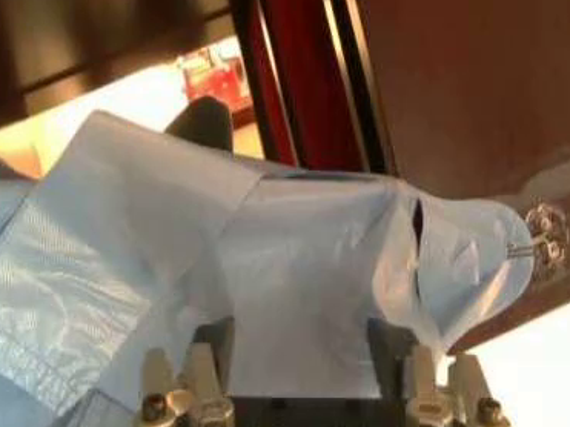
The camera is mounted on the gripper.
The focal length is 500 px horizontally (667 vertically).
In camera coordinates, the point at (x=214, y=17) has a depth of 50.9 inches.
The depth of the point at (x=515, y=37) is 10.0 inches.
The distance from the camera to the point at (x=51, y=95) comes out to 51.5 inches.
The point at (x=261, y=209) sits 8.7 inches from the camera.
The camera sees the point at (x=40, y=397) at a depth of 8.5 inches.
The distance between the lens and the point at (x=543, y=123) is 10.1 inches.
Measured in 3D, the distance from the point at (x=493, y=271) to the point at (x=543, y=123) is 2.6 inches.
